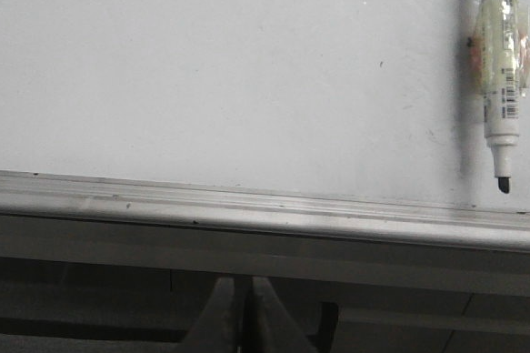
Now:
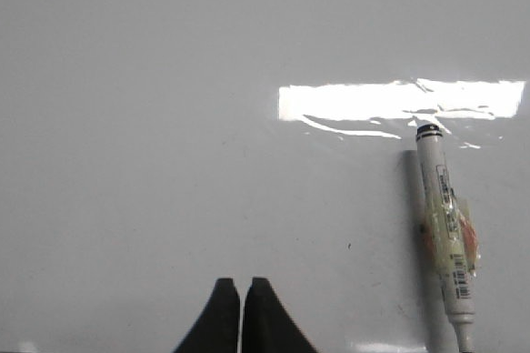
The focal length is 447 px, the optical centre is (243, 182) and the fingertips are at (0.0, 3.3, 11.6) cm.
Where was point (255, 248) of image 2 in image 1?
[271, 65]
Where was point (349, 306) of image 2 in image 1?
[374, 130]
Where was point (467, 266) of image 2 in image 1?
[519, 83]
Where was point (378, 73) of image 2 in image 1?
out of view
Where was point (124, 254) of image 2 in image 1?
[121, 69]
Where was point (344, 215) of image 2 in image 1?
[378, 26]
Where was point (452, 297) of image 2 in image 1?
[496, 116]
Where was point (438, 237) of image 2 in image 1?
[490, 49]
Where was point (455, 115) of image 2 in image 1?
out of view
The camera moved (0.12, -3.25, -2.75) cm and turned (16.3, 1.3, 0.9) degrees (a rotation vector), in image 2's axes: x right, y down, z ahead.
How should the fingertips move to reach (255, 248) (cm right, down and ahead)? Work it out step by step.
In image 1: (271, 65)
Lens distortion: small
With the camera's turn undone = (271, 65) rotated by (-16.3, -1.3, -0.9) degrees = (259, 194)
Shift in y = 194 - 248 = -54 px
Pixels from centre = 194 - 182 = 12 px
Depth = (focal length × move down - pixels from centre × move ahead) / shift = (447 × (-3.25) - 12 × (-2.75)) / (-54) = (-1452.75 - (-33)) / (-54) = -1419.75 / (-54) = 26.3 cm
Right of the camera = (x - centre x) × depth / focal length = (255 - 243) × 26.3 / 447 = 0.7 cm
Down from the camera = (y - centre y) × depth / focal length = (248 - 182) × 26.3 / 447 = 3.9 cm
Offset = (right, down, depth) - fingertips = (0.7, 3.9, 26.3) - (0.0, 3.3, 11.6) = (0.7, 0.6, 14.7) cm
Between the fingers? no
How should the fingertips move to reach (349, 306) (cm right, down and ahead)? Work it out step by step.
In image 1: (374, 130)
Lens distortion: small
With the camera's turn undone = (374, 130) rotated by (-16.3, -1.3, -0.9) degrees = (364, 256)
Shift in y = 256 - 306 = -50 px
Pixels from centre = 256 - 182 = 74 px
Depth = (focal length × move down - pixels from centre × move ahead) / shift = (447 × (-3.25) - 74 × (-2.75)) / (-50) = (-1452.75 - (-203.5)) / (-50) = -1249.25 / (-50) = 25.0 cm
Right of the camera = (x - centre x) × depth / focal length = (349 - 243) × 25.0 / 447 = 5.9 cm
Down from the camera = (y - centre y) × depth / focal length = (306 - 182) × 25.0 / 447 = 6.9 cm
Offset = (right, down, depth) - fingertips = (5.9, 6.9, 25.0) - (0.0, 3.3, 11.6) = (5.9, 3.6, 13.4) cm
Between the fingers? no
